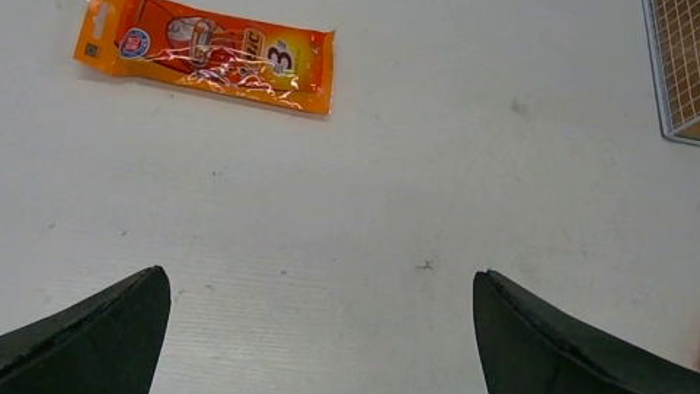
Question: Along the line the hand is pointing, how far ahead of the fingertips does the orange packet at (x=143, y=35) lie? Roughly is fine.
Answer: 28 cm in the pointing direction.

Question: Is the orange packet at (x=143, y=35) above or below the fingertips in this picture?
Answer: The orange packet at (x=143, y=35) appears above the fingertips in the picture.

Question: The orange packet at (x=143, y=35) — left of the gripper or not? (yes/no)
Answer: Yes

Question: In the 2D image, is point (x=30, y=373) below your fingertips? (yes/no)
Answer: Yes.

